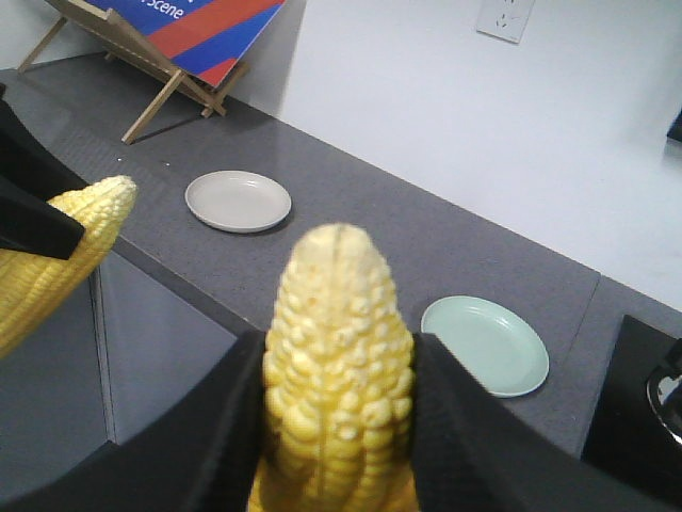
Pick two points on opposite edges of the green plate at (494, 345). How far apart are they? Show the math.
Actual size: about 19.6 cm
Opposite edges: (443, 298), (539, 386)
Size in the image = sqrt((539 - 443)^2 + (386 - 298)^2) = 130 px
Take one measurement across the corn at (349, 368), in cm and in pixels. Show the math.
Actual size: about 3.0 cm
Opposite edges: (263, 368), (409, 368)
Size in the image = 409 - 263 = 146 px
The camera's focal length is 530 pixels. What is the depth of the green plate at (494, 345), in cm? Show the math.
Distance from the camera = focal length * actual size / size in the image = 530 * 19.6 / 130 = 79.9 cm
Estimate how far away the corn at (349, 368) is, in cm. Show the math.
Distance from the camera = focal length * actual size / size in the image = 530 * 3.0 / 146 = 10.9 cm
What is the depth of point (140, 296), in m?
0.97
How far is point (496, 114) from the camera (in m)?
1.05
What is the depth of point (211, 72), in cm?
110.5
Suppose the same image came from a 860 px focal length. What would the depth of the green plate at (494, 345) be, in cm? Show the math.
Distance from the camera = focal length * actual size / size in the image = 860 * 19.6 / 130 = 129.7 cm
